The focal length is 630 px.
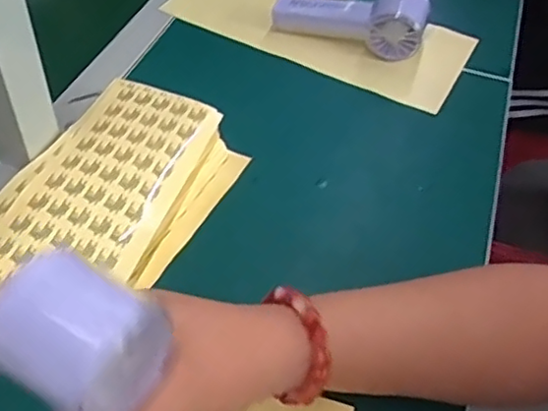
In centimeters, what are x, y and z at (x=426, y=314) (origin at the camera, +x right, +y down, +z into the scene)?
(8.3, 5.9, 36.2)

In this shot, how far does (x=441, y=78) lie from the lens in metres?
0.663

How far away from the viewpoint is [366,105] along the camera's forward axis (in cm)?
58.8

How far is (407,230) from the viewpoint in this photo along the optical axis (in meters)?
0.518

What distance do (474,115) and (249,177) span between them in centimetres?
22.6

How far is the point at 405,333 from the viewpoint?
36.1cm

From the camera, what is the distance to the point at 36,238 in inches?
16.93

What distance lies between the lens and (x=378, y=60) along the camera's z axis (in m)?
0.636

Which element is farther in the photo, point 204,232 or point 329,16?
point 329,16

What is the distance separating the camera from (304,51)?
0.647m

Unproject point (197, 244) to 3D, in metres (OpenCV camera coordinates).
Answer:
(-0.060, 0.029, 0.496)

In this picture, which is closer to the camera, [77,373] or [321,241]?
[77,373]

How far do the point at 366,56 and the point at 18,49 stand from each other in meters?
0.350

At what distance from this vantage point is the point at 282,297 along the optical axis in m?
0.351

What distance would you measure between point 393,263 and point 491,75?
245 millimetres

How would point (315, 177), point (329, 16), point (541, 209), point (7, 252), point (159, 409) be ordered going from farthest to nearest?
point (541, 209) > point (329, 16) > point (315, 177) > point (7, 252) > point (159, 409)

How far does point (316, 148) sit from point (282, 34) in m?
0.169

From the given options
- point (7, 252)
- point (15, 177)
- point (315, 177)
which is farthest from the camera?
point (315, 177)

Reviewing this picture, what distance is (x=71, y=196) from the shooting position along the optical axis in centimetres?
45.5

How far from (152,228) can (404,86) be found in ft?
1.058

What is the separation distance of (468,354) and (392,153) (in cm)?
22.5

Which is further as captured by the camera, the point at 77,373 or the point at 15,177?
the point at 15,177

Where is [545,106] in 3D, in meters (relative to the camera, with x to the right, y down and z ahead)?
(0.405, -0.150, 0.964)
